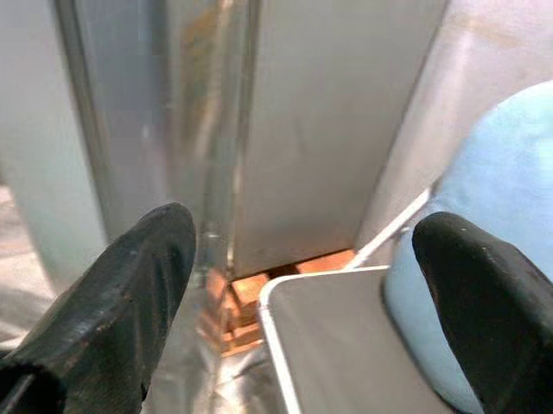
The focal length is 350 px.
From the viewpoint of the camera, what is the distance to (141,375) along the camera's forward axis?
6.8 centimetres

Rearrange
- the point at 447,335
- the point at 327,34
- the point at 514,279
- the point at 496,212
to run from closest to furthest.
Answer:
the point at 514,279
the point at 447,335
the point at 496,212
the point at 327,34

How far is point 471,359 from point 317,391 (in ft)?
1.562

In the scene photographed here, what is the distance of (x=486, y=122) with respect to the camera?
1.757 ft

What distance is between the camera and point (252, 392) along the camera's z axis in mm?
875

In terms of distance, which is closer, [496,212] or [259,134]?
[496,212]

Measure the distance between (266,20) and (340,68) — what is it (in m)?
0.182

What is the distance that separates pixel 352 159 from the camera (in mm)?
830

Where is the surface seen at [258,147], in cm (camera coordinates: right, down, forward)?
(-3.4, -10.3, 67.1)

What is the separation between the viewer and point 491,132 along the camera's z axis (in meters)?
0.519

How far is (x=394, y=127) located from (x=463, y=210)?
14.47 inches

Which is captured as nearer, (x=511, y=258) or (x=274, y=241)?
(x=511, y=258)

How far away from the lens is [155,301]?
0.075 meters

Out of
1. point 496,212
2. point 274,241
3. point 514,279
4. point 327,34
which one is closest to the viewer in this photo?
point 514,279

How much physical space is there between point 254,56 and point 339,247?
61.1 centimetres

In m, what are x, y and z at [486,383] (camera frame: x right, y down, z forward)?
(0.043, 0.038, 0.072)

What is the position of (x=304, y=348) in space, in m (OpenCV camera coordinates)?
(0.043, 0.229, 0.545)

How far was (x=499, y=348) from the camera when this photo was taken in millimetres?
68

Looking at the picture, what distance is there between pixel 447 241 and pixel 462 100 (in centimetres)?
74.6

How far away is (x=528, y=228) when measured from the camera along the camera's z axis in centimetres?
44.1

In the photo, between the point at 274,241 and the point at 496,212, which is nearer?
the point at 496,212

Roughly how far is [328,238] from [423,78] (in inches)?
17.86

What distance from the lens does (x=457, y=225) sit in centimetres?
8.8
